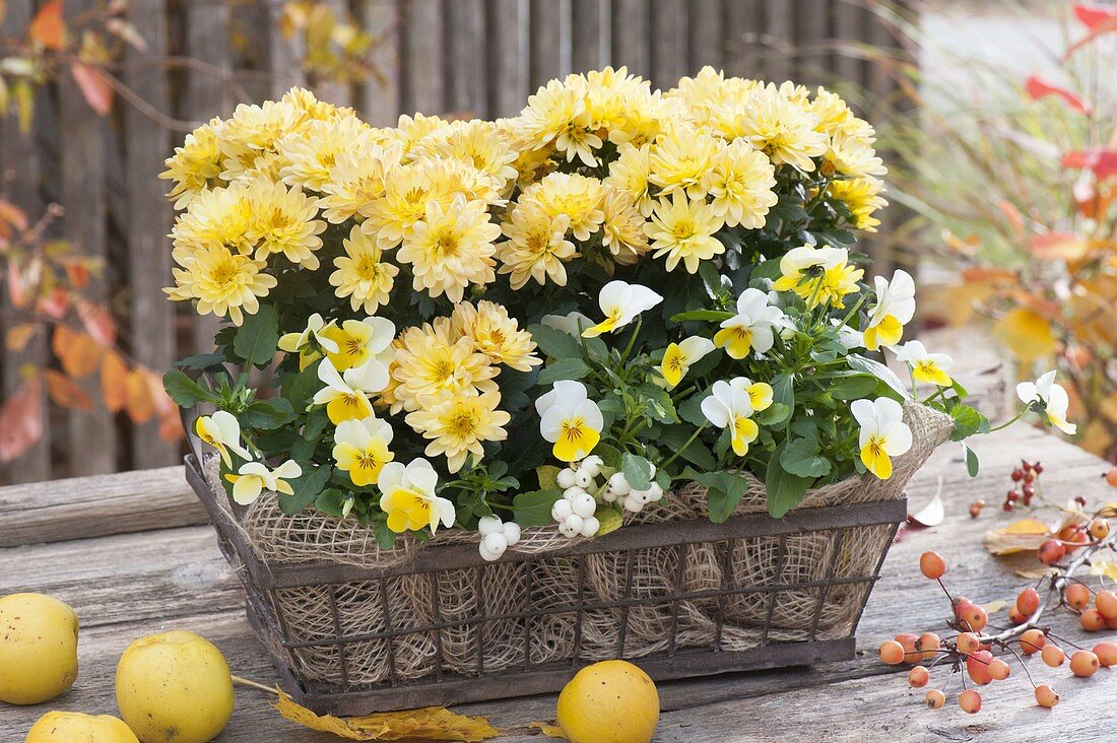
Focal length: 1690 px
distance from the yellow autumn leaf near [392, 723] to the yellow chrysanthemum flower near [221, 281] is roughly 25 centimetres
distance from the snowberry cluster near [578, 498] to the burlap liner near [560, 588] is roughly 9 centimetres
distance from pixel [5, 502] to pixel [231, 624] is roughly 24 centimetres
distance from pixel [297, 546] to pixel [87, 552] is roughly 34 centimetres
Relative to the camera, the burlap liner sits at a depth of 94 centimetres.
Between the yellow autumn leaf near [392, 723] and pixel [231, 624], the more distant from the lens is pixel [231, 624].
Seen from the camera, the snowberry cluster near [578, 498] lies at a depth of 86 centimetres.
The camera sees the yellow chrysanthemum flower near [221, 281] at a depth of 86 centimetres.
